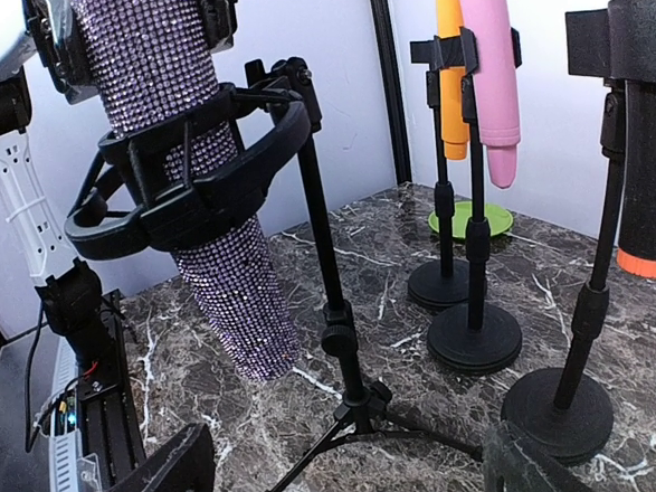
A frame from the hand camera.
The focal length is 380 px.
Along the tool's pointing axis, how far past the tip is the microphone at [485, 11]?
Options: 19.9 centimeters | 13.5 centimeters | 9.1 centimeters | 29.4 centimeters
19.9 centimeters
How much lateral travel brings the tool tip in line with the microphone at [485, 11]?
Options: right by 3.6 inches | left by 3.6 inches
right by 3.6 inches
